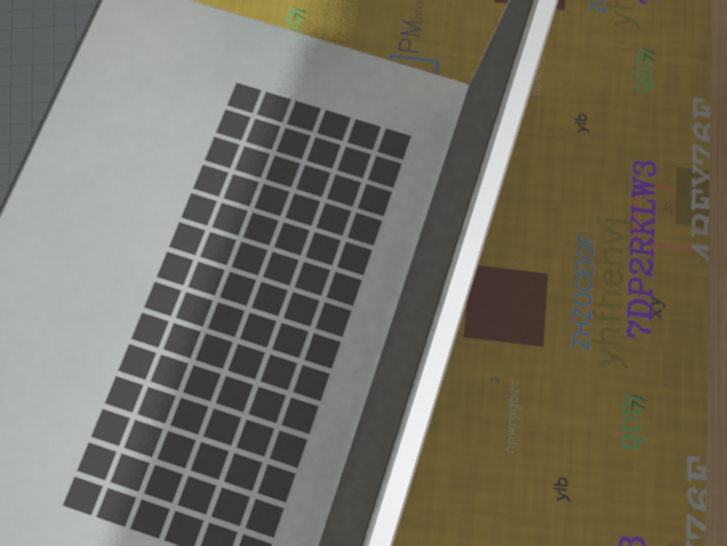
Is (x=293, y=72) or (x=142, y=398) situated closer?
(x=142, y=398)

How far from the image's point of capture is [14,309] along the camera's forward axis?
0.543 m

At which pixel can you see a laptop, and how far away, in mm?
[241, 278], 551 mm

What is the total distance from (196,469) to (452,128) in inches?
9.73

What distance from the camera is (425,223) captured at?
0.538 m

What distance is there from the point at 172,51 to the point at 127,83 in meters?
0.034

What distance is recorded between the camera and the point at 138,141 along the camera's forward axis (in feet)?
1.890

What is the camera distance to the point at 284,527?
1.676 ft

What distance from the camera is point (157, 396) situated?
529mm

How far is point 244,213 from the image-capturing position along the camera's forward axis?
1.846ft

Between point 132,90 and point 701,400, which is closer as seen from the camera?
point 701,400

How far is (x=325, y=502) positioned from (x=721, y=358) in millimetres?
231

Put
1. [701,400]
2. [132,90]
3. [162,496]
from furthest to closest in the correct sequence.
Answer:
1. [132,90]
2. [701,400]
3. [162,496]

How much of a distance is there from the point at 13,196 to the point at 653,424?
1.277 feet

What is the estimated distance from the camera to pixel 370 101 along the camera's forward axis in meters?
0.588

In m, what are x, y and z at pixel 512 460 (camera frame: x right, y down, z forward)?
(0.082, 0.103, 0.537)

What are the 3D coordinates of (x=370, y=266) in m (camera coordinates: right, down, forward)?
(0.004, -0.004, 0.556)

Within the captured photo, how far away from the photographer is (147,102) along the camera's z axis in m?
0.584
